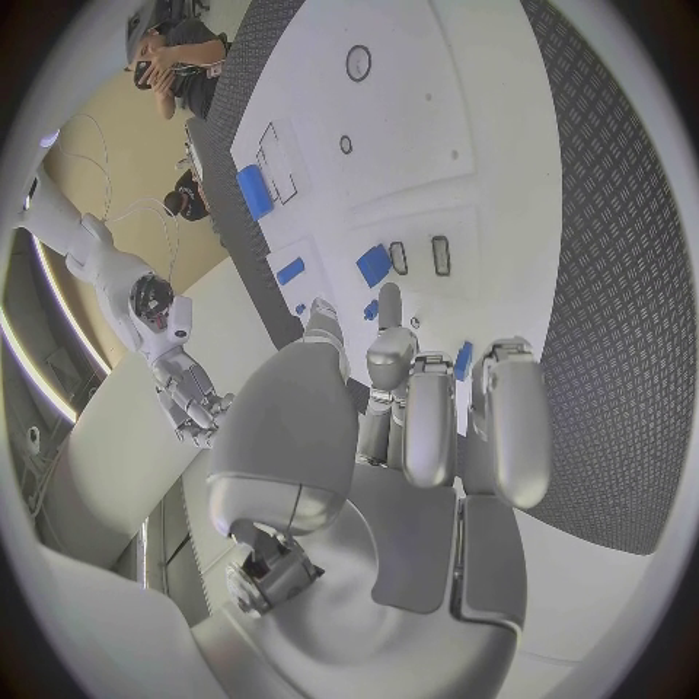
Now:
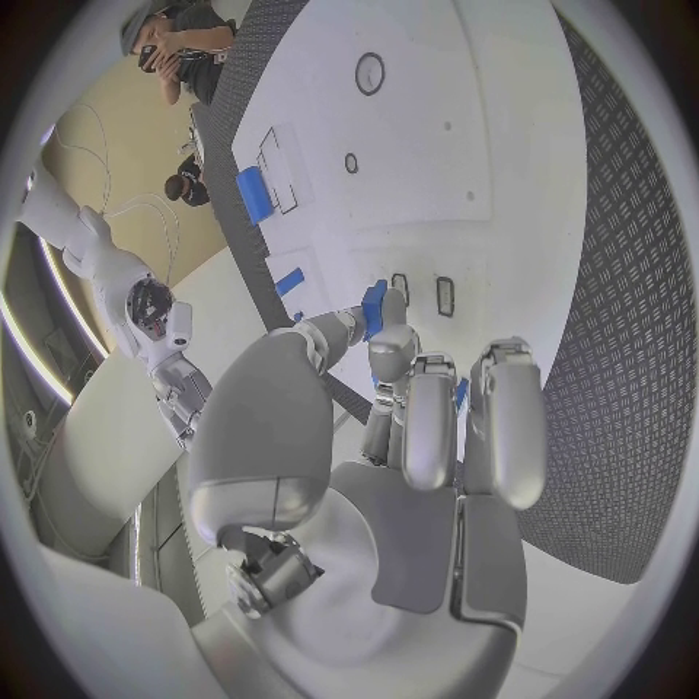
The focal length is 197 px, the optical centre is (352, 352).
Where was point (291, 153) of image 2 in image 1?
[290, 144]
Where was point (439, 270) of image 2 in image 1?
[433, 230]
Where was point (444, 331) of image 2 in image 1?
[443, 293]
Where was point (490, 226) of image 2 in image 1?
[475, 181]
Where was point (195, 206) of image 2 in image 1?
[194, 220]
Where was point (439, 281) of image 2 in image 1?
[434, 241]
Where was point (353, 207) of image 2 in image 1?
[349, 186]
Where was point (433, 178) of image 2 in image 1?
[420, 145]
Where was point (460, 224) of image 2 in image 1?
[449, 184]
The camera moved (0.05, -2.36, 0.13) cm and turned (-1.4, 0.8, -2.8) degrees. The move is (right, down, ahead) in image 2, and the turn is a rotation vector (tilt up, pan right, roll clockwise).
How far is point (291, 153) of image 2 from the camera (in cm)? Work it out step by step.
In image 1: (290, 144)
Lens distortion: too large to triangulate
Depth ~ 14.0 cm
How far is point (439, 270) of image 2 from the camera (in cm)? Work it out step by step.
In image 1: (433, 230)
Lens distortion: too large to triangulate
Depth ~ 11.4 cm
